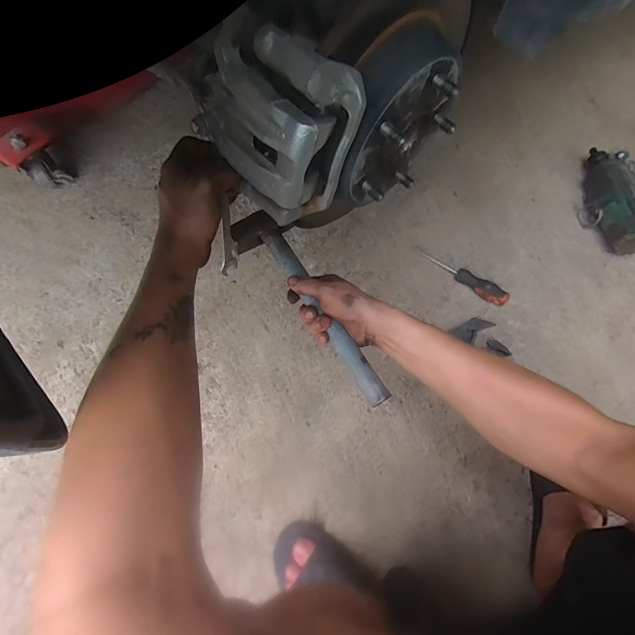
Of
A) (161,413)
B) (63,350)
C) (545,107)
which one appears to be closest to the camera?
(161,413)

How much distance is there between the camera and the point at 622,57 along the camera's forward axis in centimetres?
88.1

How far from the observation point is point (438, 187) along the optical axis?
79.1cm

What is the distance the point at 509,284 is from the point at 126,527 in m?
0.731

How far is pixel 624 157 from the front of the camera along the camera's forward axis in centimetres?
79.6

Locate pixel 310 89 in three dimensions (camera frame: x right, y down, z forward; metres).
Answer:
(-0.005, -0.162, 0.266)

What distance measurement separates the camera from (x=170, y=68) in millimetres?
314

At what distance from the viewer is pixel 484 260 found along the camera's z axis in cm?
73.5

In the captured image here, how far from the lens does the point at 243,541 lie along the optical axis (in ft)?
1.807

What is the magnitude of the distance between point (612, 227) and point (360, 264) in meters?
0.481

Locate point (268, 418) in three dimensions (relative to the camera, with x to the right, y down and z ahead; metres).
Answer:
(-0.080, 0.167, 0.615)

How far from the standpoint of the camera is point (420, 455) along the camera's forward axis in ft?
1.981

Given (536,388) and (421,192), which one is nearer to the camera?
(536,388)

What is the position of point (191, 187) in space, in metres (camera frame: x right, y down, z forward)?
(-0.110, -0.113, 0.327)

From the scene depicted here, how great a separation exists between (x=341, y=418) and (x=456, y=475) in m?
0.202

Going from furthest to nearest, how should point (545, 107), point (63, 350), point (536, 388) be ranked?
1. point (545, 107)
2. point (63, 350)
3. point (536, 388)

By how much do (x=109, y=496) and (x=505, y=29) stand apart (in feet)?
2.499

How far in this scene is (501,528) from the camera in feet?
1.876

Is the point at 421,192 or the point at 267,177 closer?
the point at 267,177

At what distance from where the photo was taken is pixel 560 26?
53.4 cm

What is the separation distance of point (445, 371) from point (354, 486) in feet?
0.936

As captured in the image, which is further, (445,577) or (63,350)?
(63,350)

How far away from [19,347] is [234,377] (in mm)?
384
